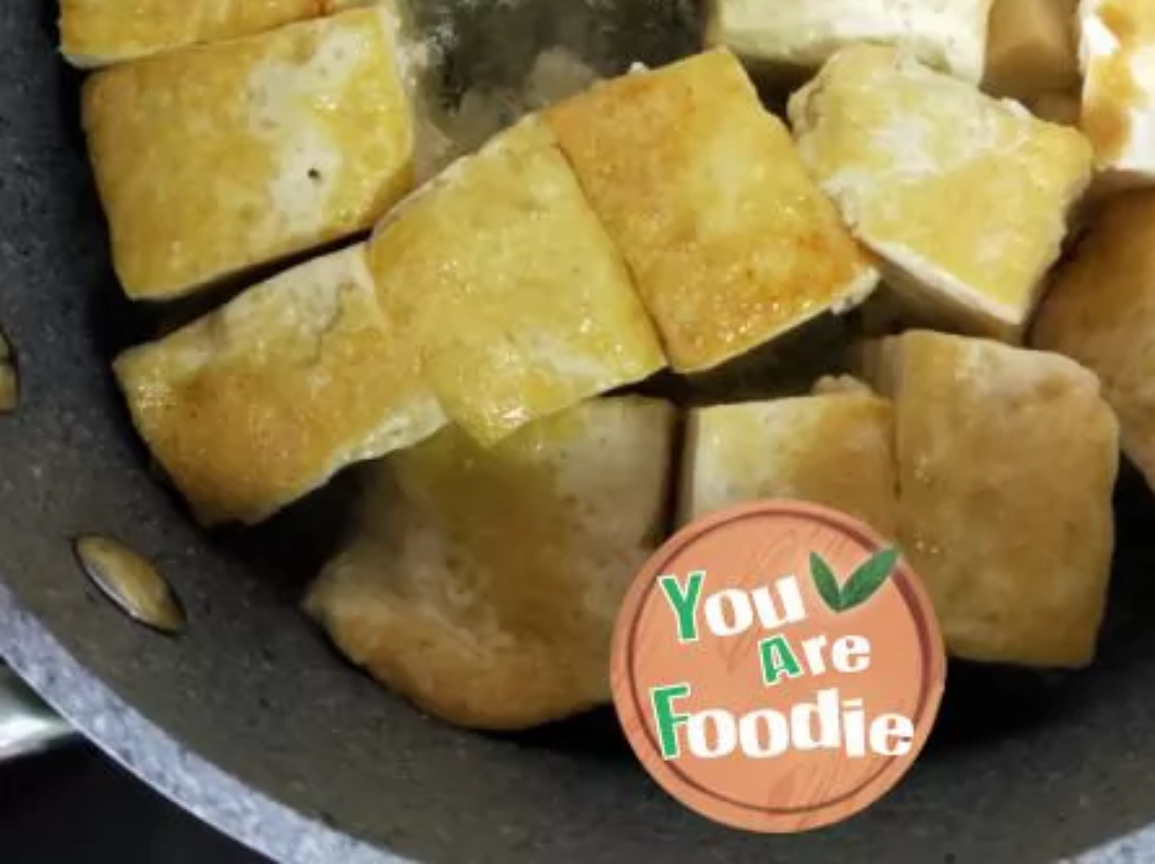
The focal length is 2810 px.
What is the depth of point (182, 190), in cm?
31.5
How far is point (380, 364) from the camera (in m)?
0.310
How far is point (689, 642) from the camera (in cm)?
28.8
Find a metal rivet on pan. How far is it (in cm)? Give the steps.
Position in the image: (131, 582)
Opposite edges: (81, 538), (182, 629)
Size in the image = √((182 - 81)² + (629 - 538)²) = 136 px
Physical size ≈ 1.4 cm
Distance = focal length · physical size / size in the image = 2810 · 1.4 / 136 = 28.9 cm
